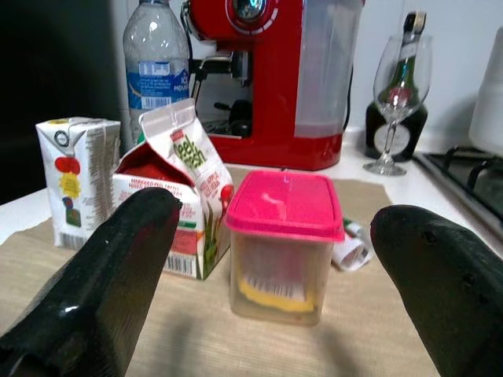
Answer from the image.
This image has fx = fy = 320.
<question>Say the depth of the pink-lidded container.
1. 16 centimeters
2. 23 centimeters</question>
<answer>1</answer>
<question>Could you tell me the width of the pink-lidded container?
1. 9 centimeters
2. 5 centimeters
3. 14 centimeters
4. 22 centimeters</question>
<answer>2</answer>
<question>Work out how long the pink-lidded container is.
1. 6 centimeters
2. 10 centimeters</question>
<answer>2</answer>
